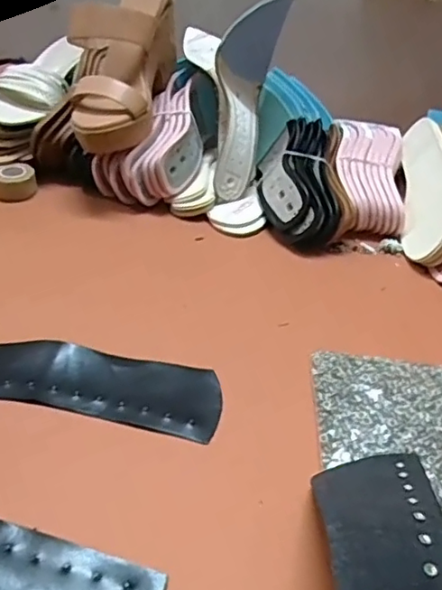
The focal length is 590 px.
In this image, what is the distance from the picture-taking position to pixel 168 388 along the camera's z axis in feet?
1.458

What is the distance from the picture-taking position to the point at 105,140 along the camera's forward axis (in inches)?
24.00

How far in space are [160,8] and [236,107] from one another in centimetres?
13.9

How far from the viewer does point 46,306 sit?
53.0cm

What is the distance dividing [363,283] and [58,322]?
1.000 feet

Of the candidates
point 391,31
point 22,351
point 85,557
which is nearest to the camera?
point 85,557

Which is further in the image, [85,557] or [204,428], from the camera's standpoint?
[204,428]

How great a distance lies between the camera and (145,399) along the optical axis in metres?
0.430

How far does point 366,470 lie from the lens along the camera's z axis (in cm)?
36.9

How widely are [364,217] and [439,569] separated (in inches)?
17.19

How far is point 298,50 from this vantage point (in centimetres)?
87.4

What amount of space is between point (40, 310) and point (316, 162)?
1.141 ft

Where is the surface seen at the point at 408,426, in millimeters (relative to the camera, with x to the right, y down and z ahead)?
(134, 94, 427)

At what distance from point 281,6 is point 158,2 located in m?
0.140

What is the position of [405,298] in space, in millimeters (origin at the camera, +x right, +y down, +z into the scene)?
(182, 4, 589)

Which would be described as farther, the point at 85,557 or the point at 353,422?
the point at 353,422

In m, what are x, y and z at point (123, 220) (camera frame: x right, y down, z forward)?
(-0.109, -0.083, 0.647)

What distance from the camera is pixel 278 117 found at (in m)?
0.713

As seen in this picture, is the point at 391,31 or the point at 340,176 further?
the point at 391,31

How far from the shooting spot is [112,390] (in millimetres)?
438

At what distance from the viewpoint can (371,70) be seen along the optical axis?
894mm

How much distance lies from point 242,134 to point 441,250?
10.00 inches

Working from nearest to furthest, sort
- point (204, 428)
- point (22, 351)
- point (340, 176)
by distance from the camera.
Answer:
point (204, 428), point (22, 351), point (340, 176)
